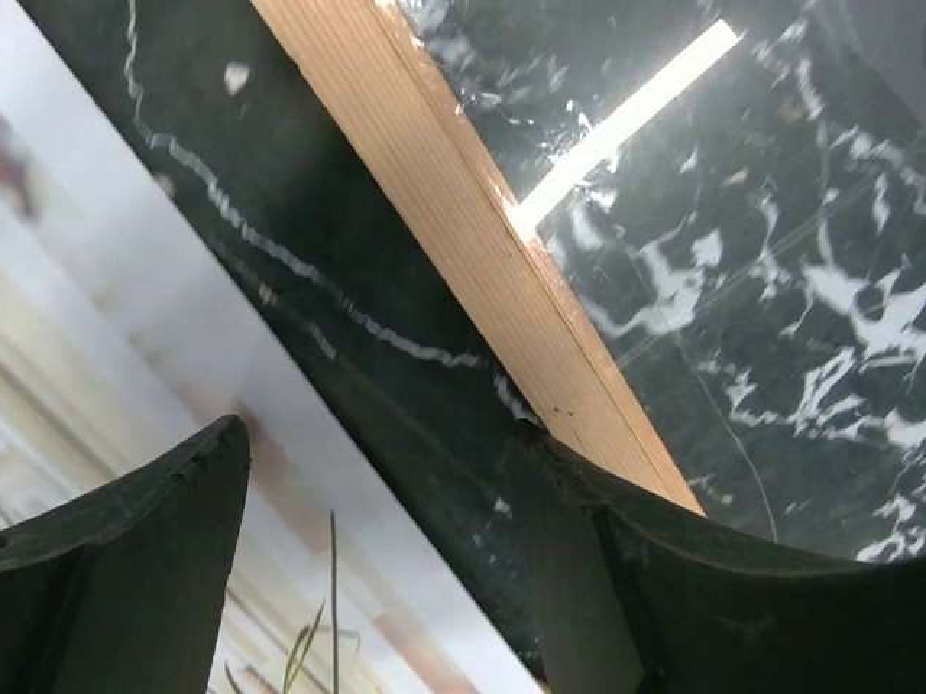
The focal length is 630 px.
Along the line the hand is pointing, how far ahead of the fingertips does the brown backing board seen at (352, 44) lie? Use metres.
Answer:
0.036 m
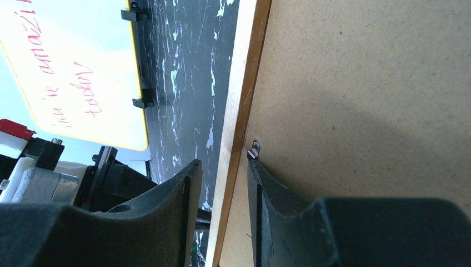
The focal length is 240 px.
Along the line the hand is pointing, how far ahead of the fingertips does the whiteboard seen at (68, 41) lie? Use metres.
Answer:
0.316 m
